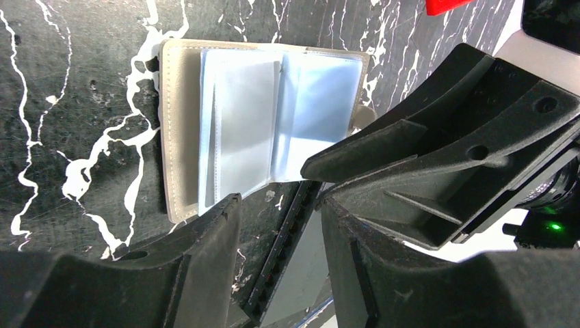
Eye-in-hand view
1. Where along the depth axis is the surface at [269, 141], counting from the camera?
The distance from the camera to the surface at [269, 141] is 20.1 centimetres.
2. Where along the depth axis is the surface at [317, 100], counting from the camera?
The distance from the camera to the surface at [317, 100] is 20.8 centimetres.
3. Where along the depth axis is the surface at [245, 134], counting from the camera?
The distance from the camera to the surface at [245, 134] is 17.8 centimetres.
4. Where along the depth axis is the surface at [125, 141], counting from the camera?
The distance from the camera to the surface at [125, 141] is 14.6 centimetres.
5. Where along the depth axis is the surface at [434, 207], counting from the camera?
The distance from the camera to the surface at [434, 207] is 16.1 centimetres.
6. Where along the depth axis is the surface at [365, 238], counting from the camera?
The distance from the camera to the surface at [365, 238] is 8.8 centimetres.
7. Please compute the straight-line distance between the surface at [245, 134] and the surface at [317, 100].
Taking depth into account, the surface at [245, 134] and the surface at [317, 100] are 6.2 centimetres apart.
